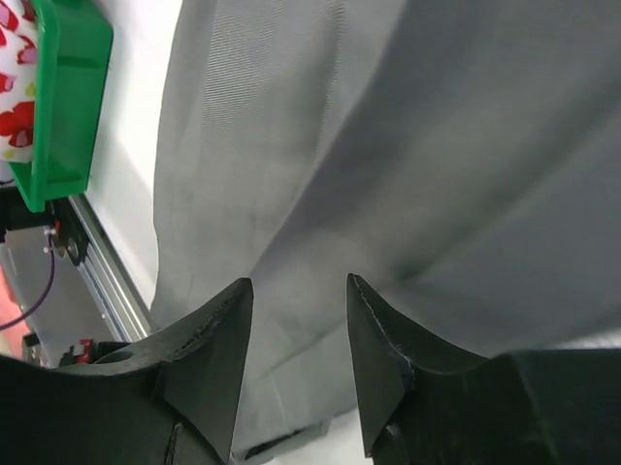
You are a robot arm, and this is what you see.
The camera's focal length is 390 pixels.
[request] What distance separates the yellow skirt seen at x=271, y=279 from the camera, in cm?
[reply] No yellow skirt in view.
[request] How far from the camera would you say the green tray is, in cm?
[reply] ~36.0 cm.
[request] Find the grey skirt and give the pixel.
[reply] x=388, y=145
